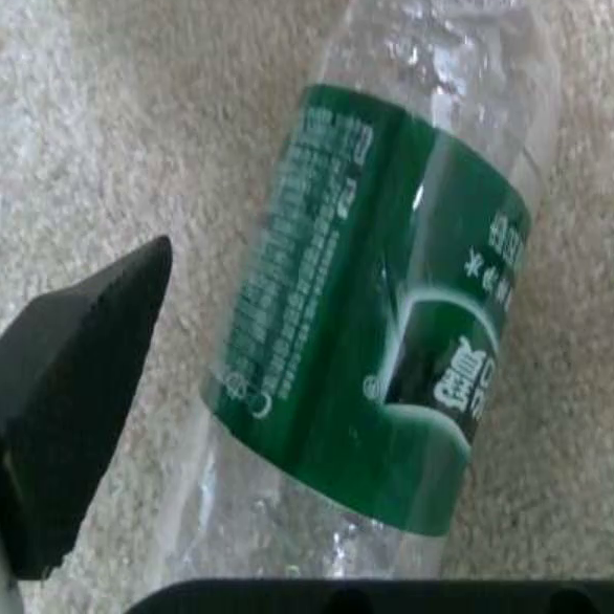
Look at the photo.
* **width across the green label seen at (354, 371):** 5.1cm.
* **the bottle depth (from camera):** 9.2cm.
